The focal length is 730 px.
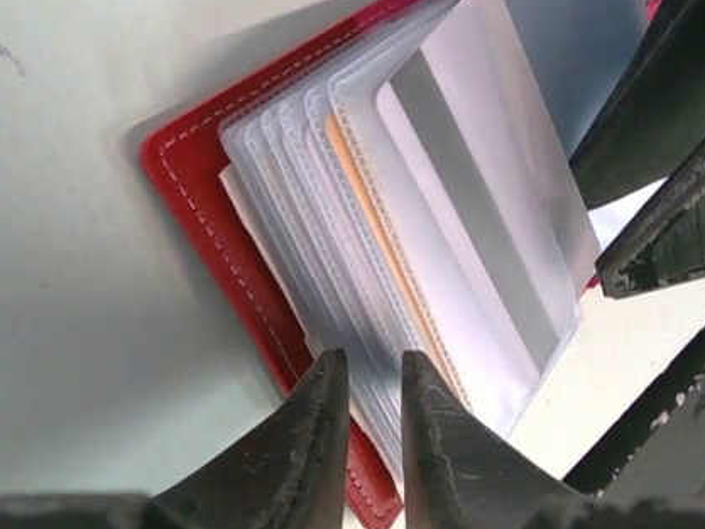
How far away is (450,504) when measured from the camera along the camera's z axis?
7.2cm

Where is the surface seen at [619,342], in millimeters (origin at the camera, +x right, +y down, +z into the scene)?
(90, 26, 239)

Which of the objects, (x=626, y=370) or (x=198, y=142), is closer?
(x=198, y=142)

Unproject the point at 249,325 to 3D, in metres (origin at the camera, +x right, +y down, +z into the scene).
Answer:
(-0.020, 0.012, 0.144)

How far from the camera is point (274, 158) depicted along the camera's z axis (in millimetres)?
132

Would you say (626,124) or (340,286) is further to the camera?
(626,124)

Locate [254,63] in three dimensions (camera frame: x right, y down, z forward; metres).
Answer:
(-0.019, -0.040, 0.147)

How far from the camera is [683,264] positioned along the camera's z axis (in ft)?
0.552

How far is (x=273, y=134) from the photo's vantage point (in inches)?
5.16

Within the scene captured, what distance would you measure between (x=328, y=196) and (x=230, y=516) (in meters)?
0.074

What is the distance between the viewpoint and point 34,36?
0.399 ft

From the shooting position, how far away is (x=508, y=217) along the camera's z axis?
16.7 centimetres

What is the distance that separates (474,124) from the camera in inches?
6.24

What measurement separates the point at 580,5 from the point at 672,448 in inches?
6.50

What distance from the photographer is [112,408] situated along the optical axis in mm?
135

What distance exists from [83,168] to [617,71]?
0.150 m

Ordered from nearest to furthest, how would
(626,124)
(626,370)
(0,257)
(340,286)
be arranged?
(0,257), (340,286), (626,124), (626,370)

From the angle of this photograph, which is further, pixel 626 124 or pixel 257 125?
pixel 626 124

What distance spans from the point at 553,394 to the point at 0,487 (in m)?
0.153

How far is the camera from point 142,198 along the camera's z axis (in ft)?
0.443

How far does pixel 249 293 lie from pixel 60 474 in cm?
4.7

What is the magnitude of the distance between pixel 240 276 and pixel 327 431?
1.94 inches

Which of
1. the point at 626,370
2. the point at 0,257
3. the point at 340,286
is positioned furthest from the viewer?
the point at 626,370
